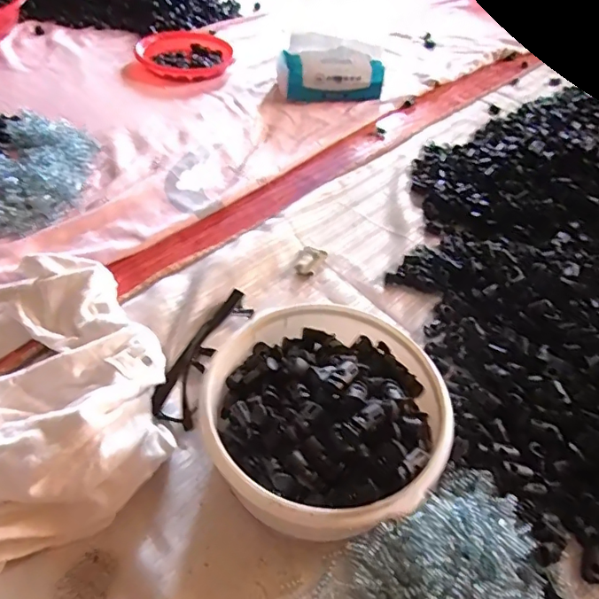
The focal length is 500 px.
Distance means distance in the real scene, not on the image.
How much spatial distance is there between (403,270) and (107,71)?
2.069 ft

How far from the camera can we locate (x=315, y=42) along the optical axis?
0.772 meters

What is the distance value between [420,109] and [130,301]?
563mm

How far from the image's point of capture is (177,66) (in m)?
0.844

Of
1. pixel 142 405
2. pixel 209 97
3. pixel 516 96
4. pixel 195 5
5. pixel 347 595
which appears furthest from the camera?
pixel 195 5

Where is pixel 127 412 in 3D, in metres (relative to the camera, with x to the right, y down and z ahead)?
(-0.117, 0.077, 0.342)

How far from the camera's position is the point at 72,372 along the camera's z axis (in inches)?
14.71

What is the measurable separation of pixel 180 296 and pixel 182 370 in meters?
0.092

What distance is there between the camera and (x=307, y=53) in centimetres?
77.2

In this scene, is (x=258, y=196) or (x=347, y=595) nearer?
(x=347, y=595)

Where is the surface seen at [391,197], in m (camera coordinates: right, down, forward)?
(0.113, -0.126, 0.618)

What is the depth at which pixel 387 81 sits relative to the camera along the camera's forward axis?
863mm

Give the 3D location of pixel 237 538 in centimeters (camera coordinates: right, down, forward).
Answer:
(-4.2, 16.2, 34.1)

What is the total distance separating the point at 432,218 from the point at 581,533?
0.352 meters

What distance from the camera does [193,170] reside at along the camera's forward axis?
636 mm

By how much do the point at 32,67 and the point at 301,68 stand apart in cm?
47.8

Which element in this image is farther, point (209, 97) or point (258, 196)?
point (209, 97)

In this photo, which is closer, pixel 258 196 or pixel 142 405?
pixel 142 405

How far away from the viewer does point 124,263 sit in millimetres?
512

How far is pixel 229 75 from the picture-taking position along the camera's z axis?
2.752 ft

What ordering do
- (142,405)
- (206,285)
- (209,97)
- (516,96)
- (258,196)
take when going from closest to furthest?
1. (142,405)
2. (206,285)
3. (258,196)
4. (209,97)
5. (516,96)

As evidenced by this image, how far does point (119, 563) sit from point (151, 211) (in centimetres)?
37.5

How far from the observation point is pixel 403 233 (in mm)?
568
